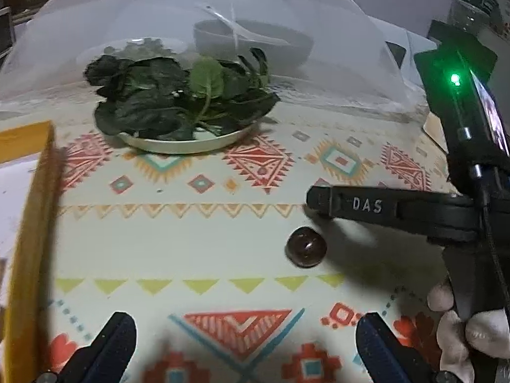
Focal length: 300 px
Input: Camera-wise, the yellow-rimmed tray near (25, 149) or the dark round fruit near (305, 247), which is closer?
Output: The dark round fruit is the nearer one.
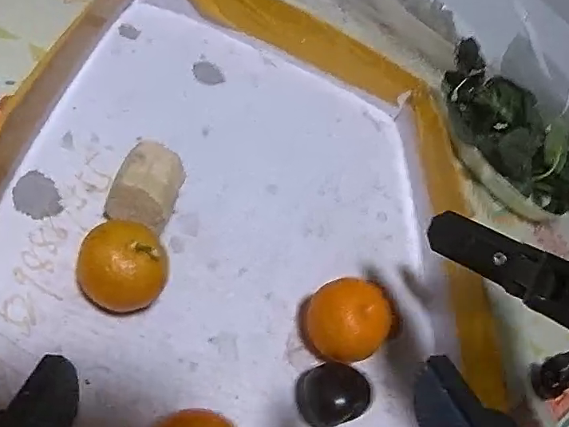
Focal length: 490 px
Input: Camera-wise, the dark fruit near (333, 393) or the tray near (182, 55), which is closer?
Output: The dark fruit is the nearer one.
